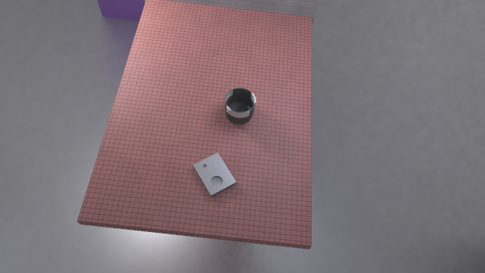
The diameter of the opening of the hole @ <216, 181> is 3.1 cm.
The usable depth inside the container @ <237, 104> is 6.0 cm.
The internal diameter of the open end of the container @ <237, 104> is 8.0 cm.
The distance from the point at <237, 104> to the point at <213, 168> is 22.3 cm.
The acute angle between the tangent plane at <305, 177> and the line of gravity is 90°.
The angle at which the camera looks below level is 60°.
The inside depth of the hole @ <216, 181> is 0.8 cm.
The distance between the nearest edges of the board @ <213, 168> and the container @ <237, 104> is 10.8 cm.
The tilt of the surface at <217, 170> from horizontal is 0°.
